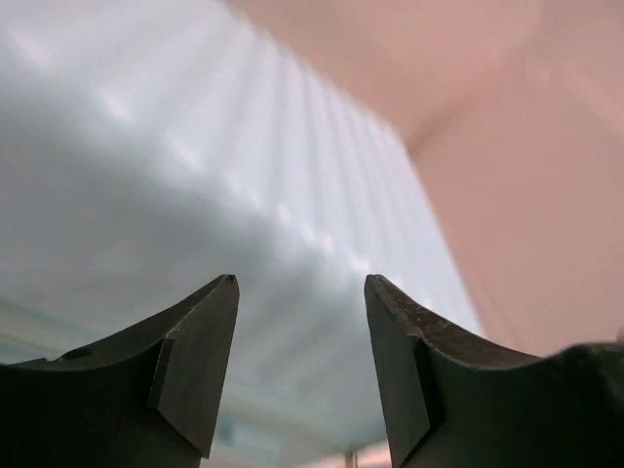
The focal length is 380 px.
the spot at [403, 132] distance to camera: 93.5 cm
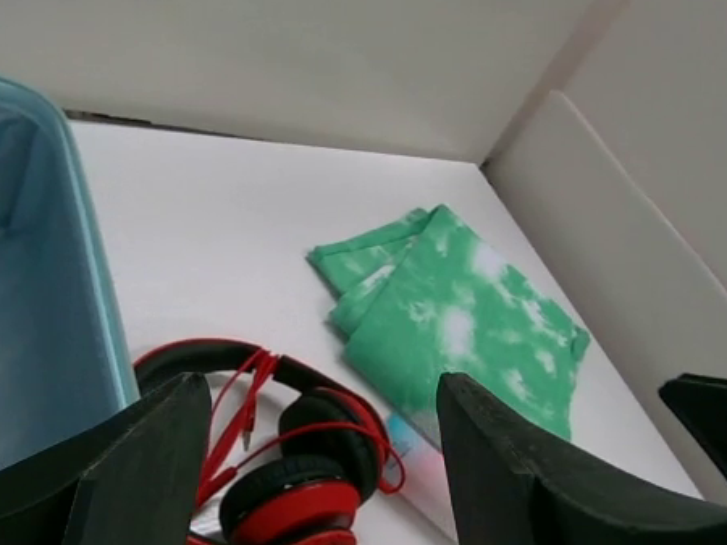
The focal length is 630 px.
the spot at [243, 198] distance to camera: 64.6 cm
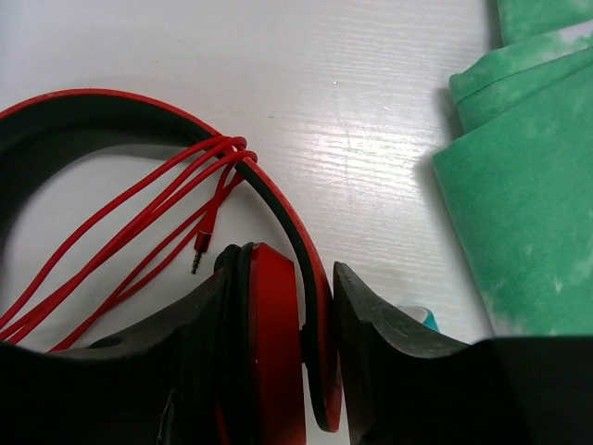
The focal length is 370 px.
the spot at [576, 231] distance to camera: 16.4 cm
